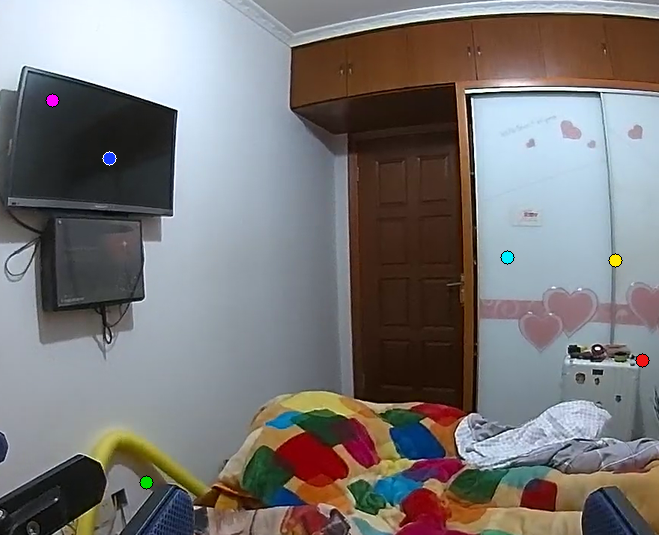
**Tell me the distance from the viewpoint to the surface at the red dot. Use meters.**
1.89

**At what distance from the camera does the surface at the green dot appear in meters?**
1.55

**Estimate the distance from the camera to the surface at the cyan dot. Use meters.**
2.25

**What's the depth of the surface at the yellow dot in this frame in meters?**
1.99

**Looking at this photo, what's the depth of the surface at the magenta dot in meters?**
1.20

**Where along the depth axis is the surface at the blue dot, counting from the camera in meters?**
1.44

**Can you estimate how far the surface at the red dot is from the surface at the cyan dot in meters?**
0.89

